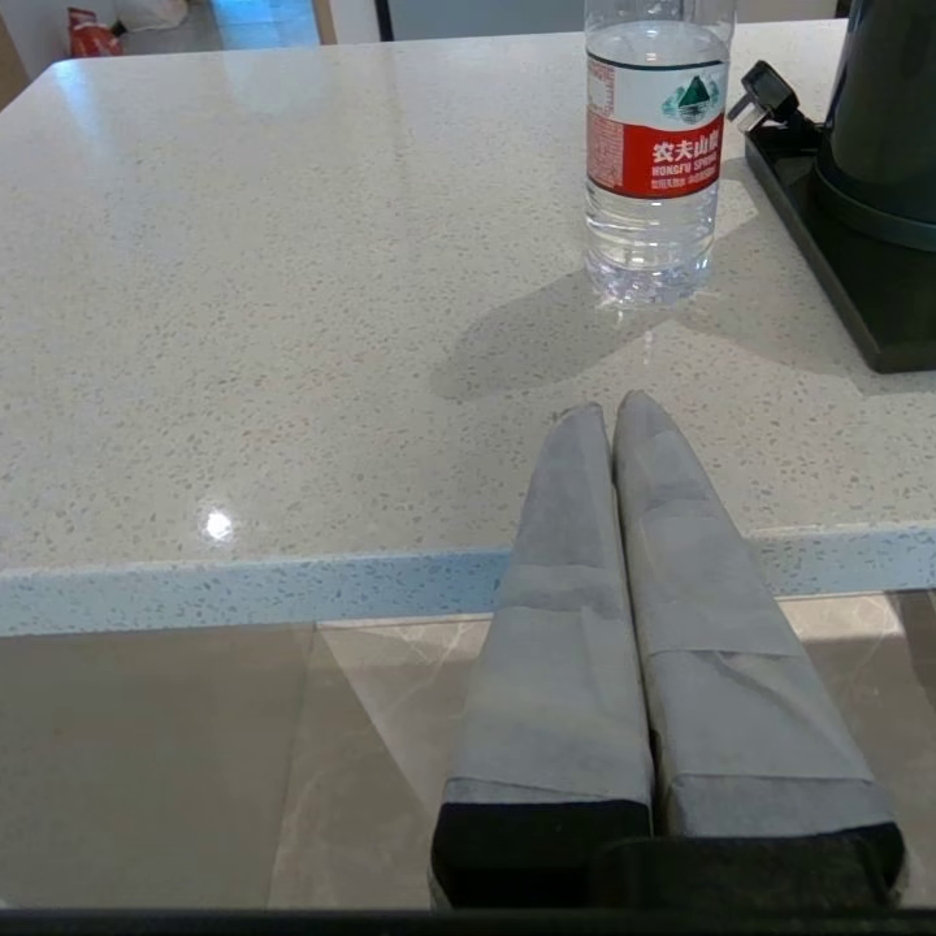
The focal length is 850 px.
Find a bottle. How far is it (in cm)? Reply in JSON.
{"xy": [661, 40], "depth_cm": 34.7}
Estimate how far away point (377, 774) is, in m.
1.20
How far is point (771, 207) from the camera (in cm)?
50.8
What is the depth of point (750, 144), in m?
0.54
